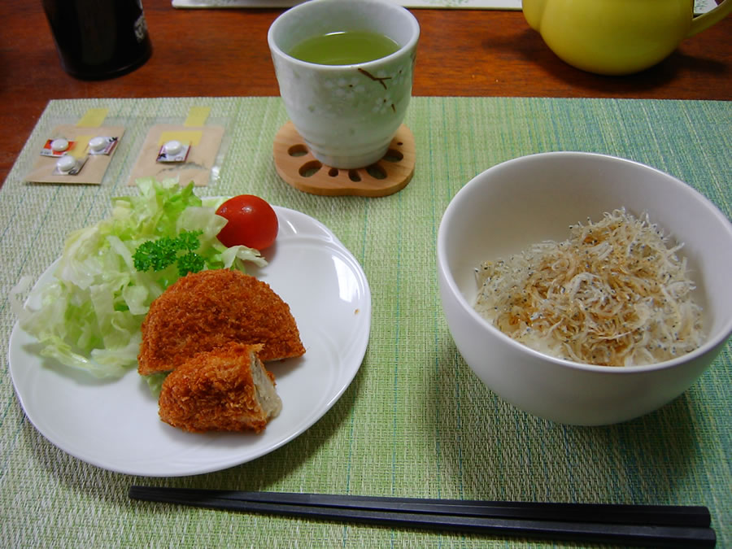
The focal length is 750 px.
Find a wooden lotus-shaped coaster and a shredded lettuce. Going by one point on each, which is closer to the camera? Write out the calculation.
Wooden lotus-shaped coaster: at (344, 180), depth ≈ 53.1 cm
Shredded lettuce: at (111, 279), depth ≈ 44.1 cm
Comparison: 44.1 < 53.1
Closer to the camera: shredded lettuce
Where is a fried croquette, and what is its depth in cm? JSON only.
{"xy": [215, 320], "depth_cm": 40.8}
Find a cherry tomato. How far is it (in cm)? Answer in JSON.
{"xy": [248, 222], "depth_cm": 46.5}
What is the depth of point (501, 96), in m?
0.608
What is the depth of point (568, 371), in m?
0.325
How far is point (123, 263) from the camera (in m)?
0.454
